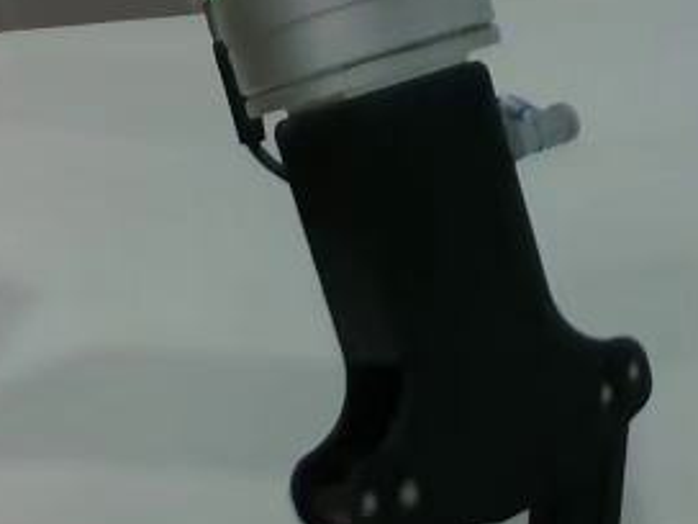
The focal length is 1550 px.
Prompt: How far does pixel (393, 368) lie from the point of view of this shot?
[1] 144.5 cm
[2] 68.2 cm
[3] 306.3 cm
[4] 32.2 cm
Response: [4] 32.2 cm

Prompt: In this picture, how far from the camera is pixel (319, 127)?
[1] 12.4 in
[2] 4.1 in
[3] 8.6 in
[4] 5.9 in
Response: [1] 12.4 in

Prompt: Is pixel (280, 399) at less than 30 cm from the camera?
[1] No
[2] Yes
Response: [1] No

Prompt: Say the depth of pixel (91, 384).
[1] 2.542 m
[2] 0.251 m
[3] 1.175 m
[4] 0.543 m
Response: [4] 0.543 m

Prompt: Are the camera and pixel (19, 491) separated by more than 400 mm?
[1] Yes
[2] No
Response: [1] Yes

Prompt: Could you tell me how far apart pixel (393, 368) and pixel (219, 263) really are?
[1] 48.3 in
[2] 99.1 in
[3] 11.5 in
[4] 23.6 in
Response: [3] 11.5 in

